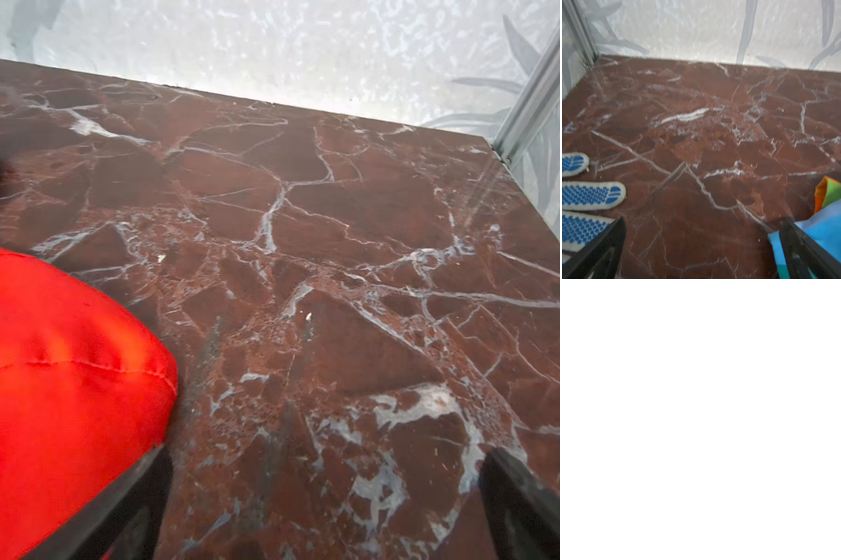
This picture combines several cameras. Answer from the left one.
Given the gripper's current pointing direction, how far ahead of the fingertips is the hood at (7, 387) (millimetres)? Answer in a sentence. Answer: For the fingertips to be even with the hood at (7, 387), the arm must advance 33 mm.
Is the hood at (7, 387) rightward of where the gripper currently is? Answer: nope
